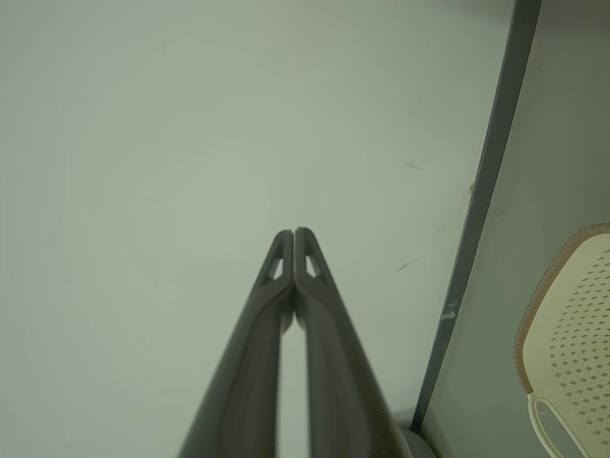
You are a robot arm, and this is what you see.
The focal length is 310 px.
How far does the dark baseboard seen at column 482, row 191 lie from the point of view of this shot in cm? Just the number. 67.7
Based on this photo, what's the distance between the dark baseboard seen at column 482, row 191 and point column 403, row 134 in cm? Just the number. 23.3
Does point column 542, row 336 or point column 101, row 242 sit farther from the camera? point column 101, row 242
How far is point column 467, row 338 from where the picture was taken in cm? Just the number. 84.8
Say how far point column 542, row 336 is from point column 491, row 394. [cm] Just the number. 42.2
